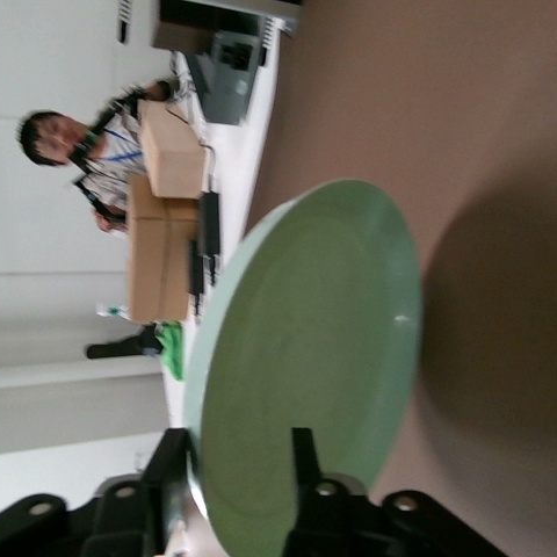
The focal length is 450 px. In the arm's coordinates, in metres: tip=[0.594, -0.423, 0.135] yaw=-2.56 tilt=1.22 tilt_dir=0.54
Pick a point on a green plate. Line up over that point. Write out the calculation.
Green plate: pixel (306, 341)
Spot straight below the gripper: (518, 404)
Error right in the picture ≈ -0.038 m
Error up in the picture ≈ 0.032 m
Picture right, in the arm's axes = (cos(yaw), sin(yaw)) = (cos(-2.56), sin(-2.56)) = (-0.836, -0.549)
Picture up, in the arm's axes = (-sin(yaw), cos(yaw)) = (0.549, -0.836)
Move = error right × picture right + error up × picture up = -0.038 × (-0.836, -0.549) + 0.032 × (0.549, -0.836) = (0.049, -0.006) m
Target = tip + move = (0.594, -0.423) + (0.049, -0.006) = (0.643, -0.429) m
Distance to move = √(0.049² + (-0.006)²) = 0.049 m
Lined up before moving (within 0.02 m)? 0.049 ≥ 0.02, so no
